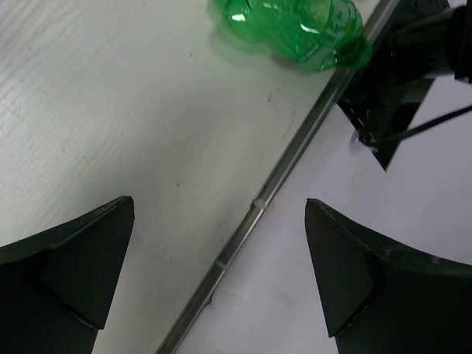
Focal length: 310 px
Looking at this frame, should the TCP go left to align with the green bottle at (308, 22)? no
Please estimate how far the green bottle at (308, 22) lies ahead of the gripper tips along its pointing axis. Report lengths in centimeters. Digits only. 13.3
